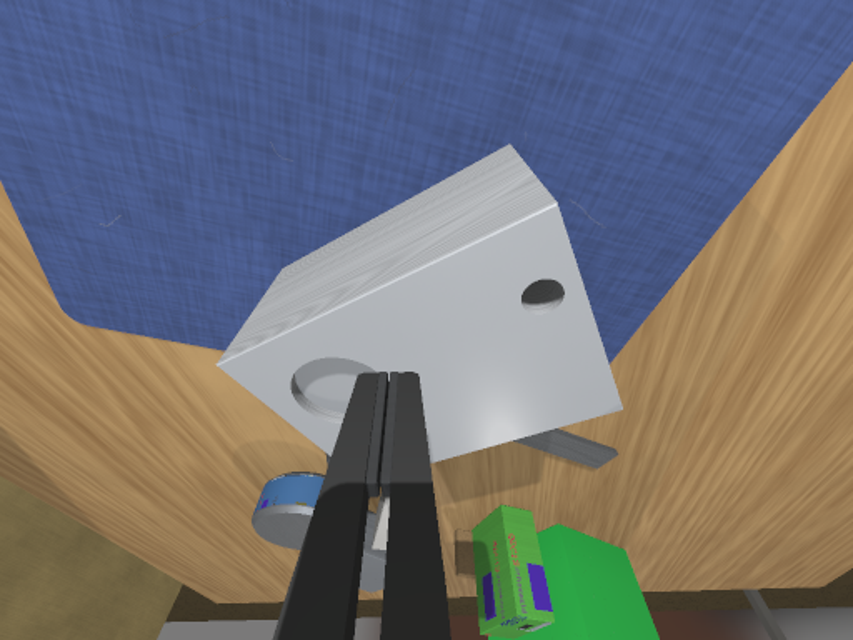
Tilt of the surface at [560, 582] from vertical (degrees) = 0°
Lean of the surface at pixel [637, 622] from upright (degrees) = 0°
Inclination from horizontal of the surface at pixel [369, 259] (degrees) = 90°
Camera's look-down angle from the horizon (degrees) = 52°
